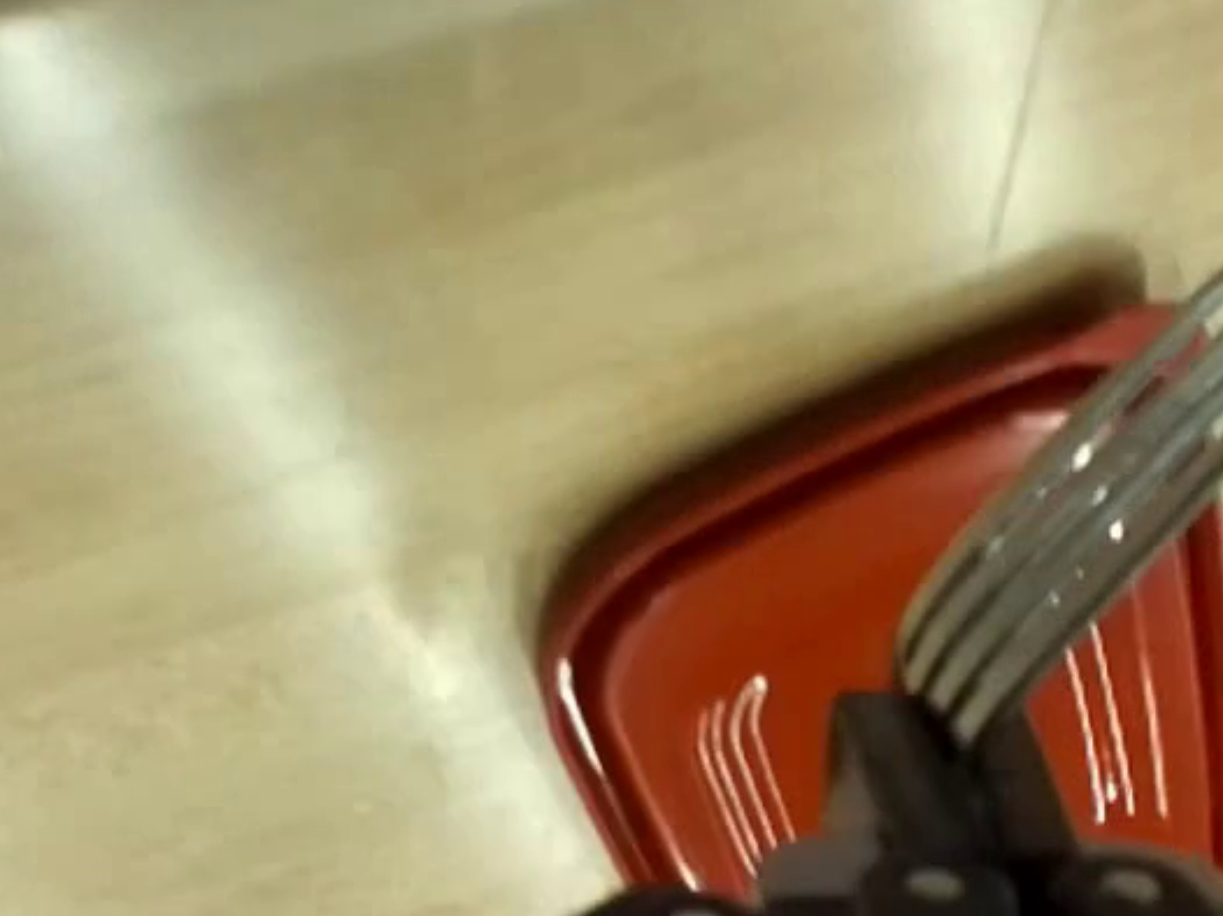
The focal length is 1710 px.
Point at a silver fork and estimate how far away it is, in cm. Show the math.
Position in the image: (1091, 507)
Edge pixels: (1043, 442), (1159, 550)
Size in pixels = √((1159 - 1043)² + (550 - 442)²) = 158 px
Real size ≈ 1.5 cm
Distance from the camera = focal length × real size / size in pixels = 1710 × 1.5 / 158 = 16.2 cm
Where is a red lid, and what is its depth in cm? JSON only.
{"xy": [731, 607], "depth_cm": 25.7}
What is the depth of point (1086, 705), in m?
0.301
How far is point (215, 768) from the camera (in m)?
0.263
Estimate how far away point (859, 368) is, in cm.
25.0
